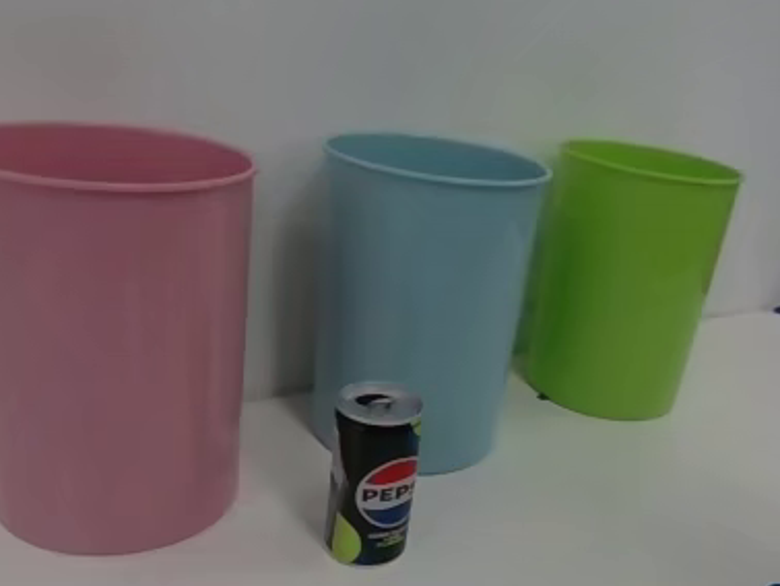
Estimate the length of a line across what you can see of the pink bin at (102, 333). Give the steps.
Actual size ≈ 26.5 cm
Edge pixels: (114, 126), (114, 554)
Size in the image = 554 − 126 = 428 px
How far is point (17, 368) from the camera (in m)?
0.423
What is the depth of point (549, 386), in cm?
75.2
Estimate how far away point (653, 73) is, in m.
0.774
